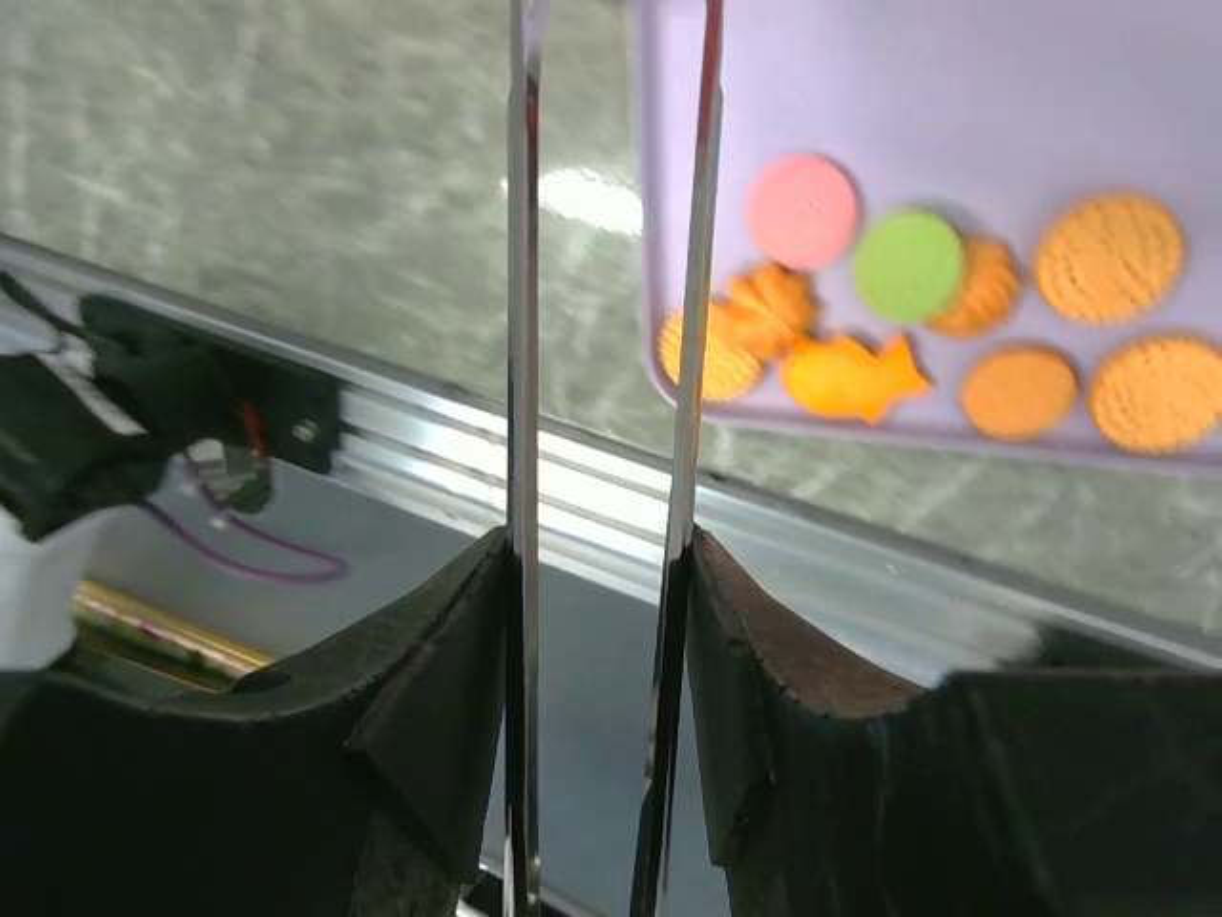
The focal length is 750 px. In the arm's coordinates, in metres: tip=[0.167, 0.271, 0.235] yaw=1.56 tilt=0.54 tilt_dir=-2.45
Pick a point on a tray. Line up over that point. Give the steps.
Tray: at (982, 113)
Spot straight below the gripper: (790, 291)
Offset right in the picture ≈ 0.063 m
Offset up in the picture ≈ 0.071 m
Picture right, in the arm's axes = (cos(yaw), sin(yaw)) = (cos(1.56), sin(1.56)) = (0.011, 1.000)
Picture up, in the arm's axes = (-sin(yaw), cos(yaw)) = (-1.000, 0.011)
Move = offset right × picture right + offset up × picture up = 0.063 × (0.011, 1.000) + 0.071 × (-1.000, 0.011) = (-0.070, 0.064) m
Goal = tip + move = (0.167, 0.271) + (-0.070, 0.064) = (0.097, 0.335) m
Length of the move = √((-0.070)² + 0.064²) = 0.095 m
Already lined up (within 0.02 m)? 0.095 ≥ 0.02, so no
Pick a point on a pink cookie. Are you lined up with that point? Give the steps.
Pink cookie: at (804, 199)
Spot straight below the gripper: (790, 291)
Offset right in the picture ≈ 0.001 m
Offset up in the picture ≈ 0.037 m
Picture right, in the arm's axes = (cos(yaw), sin(yaw)) = (cos(1.56), sin(1.56)) = (0.011, 1.000)
Picture up, in the arm's axes = (-sin(yaw), cos(yaw)) = (-1.000, 0.011)
Move = offset right × picture right + offset up × picture up = 0.001 × (0.011, 1.000) + 0.037 × (-1.000, 0.011) = (-0.037, 0.001) m
Goal = tip + move = (0.167, 0.271) + (-0.037, 0.001) = (0.130, 0.272) m
Length of the move = √((-0.037)² + 0.001²) = 0.037 m
Lined up (within 0.02 m)? 0.037 ≥ 0.02, so no
